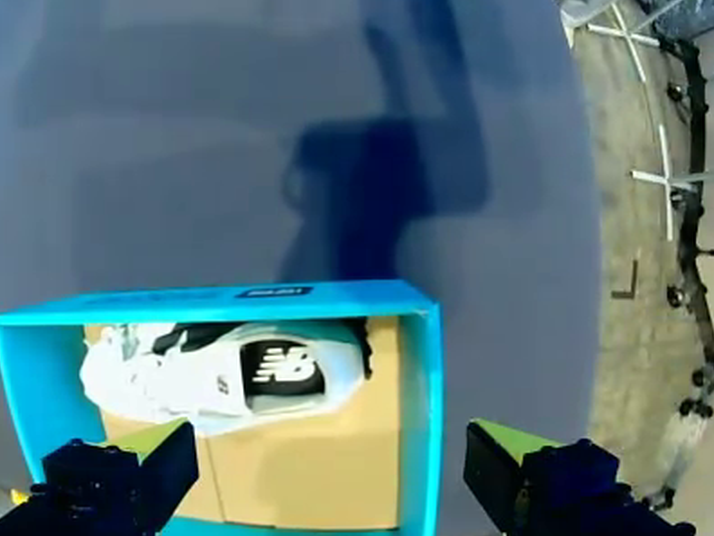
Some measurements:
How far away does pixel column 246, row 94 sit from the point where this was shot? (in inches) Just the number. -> 13.8
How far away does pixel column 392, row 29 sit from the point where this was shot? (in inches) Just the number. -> 13.8
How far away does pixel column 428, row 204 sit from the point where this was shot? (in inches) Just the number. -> 14.2
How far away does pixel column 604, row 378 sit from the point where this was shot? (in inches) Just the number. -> 46.1
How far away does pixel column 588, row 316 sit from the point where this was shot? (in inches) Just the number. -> 14.6
